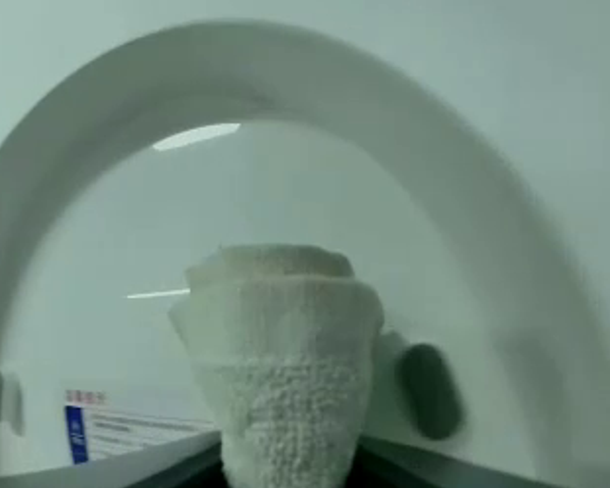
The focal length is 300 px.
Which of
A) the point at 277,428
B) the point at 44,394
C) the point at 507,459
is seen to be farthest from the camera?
the point at 44,394

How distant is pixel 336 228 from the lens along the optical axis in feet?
0.416

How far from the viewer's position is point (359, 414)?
7.2 cm

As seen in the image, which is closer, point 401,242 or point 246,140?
point 401,242

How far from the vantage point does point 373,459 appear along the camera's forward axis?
0.232ft

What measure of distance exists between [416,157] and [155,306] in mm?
141

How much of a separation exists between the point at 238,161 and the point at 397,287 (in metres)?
0.093

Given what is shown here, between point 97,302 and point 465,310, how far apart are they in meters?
0.182

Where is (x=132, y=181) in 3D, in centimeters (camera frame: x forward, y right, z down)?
(15.0, -9.5, -3.7)

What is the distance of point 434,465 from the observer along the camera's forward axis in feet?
0.216

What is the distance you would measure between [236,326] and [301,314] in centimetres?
1.7

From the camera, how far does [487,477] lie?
0.057 metres

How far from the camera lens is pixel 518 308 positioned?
0.352ft

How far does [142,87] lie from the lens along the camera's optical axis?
0.461 ft

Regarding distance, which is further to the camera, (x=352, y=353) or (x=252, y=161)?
(x=252, y=161)

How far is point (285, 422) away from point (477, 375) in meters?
0.085

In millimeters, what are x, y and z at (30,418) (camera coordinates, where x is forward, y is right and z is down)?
(127, -182, 108)

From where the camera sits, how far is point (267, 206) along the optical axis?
5.28 inches

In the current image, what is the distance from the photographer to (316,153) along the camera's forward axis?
0.135 m

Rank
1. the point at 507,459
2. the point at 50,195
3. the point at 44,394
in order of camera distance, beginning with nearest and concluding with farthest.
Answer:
the point at 507,459
the point at 44,394
the point at 50,195

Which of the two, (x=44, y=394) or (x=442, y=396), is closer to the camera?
(x=442, y=396)

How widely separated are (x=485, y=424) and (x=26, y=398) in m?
0.263

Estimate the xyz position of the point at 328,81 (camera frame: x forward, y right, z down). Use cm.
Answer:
(13.8, 1.2, -7.9)
